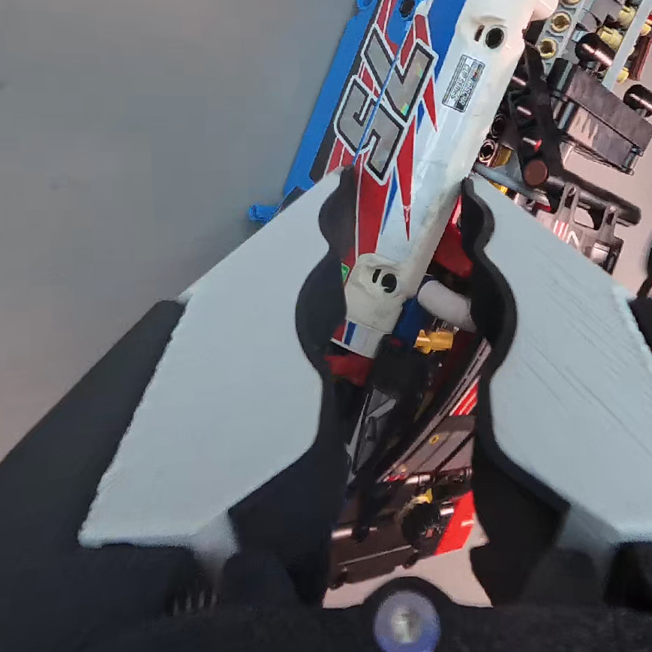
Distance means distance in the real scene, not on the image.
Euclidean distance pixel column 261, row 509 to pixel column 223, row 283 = 4.1 centimeters
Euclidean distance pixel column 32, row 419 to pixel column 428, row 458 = 10.2 centimeters
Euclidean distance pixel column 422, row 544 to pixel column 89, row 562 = 13.9 centimeters
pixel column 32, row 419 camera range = 17.3 centimeters
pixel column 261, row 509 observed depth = 7.1 centimeters
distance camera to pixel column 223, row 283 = 10.1 centimeters
